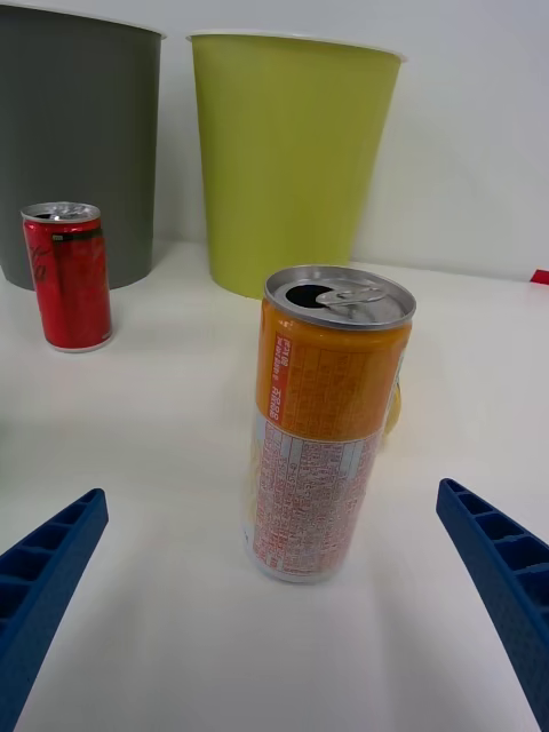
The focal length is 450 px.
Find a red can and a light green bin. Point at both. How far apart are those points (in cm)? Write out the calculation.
Red can: pixel (69, 276), depth ≈ 32.2 cm
Light green bin: pixel (292, 161), depth ≈ 39.5 cm
Offset across the image ≈ 20.1 cm
Depth offset = 39.5 - 32.2 = 7.3 cm
Distance = √(offset across the image² + depth offset²) = √(20.1² + 7.3²) = 21.4 cm
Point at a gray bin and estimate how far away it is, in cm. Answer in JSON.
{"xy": [80, 150], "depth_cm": 37.7}
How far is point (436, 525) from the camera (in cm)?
24.1
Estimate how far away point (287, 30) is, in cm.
48.5
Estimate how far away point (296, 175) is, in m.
0.402
